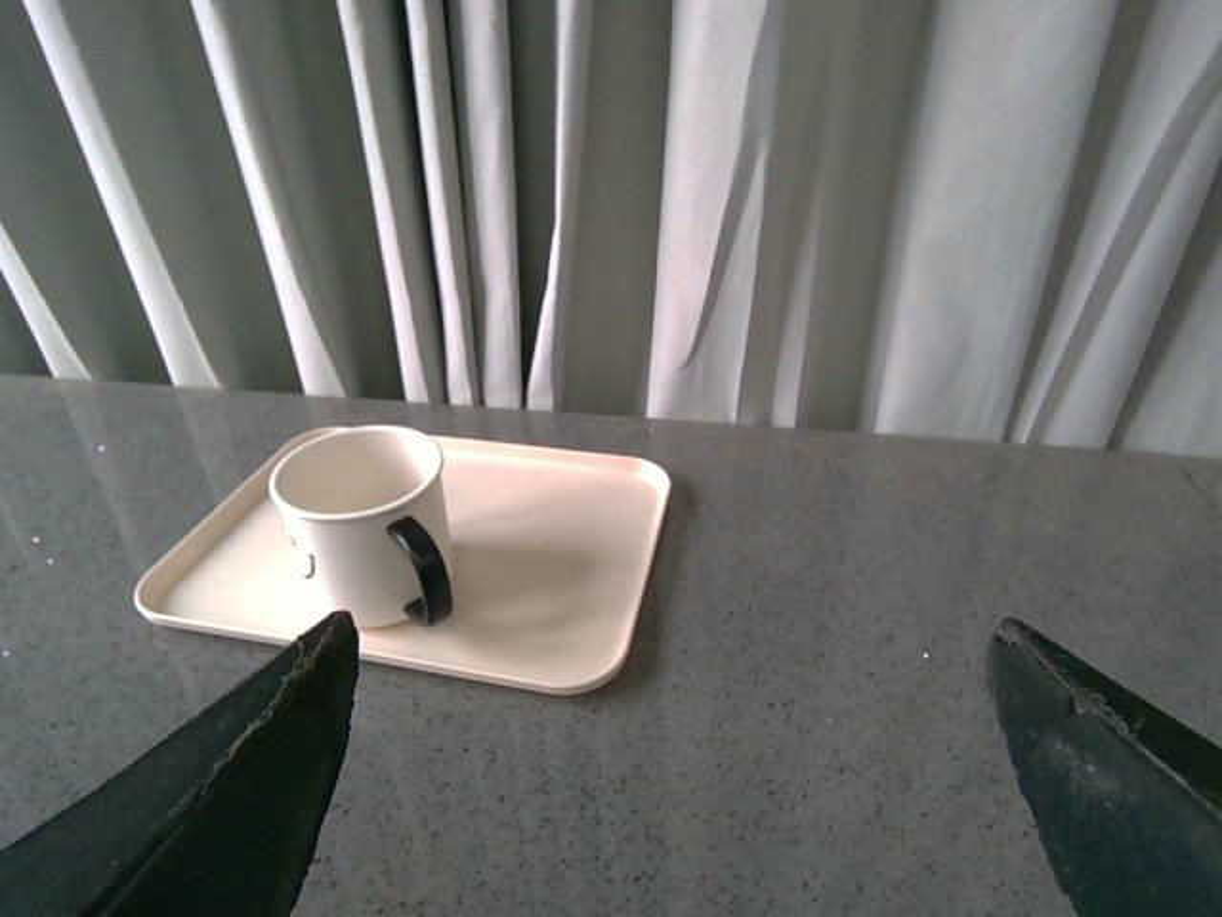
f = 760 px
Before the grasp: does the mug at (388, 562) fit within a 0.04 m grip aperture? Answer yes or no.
no
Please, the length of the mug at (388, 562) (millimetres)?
roughly 117 mm
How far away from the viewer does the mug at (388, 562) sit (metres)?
roughly 0.401 m
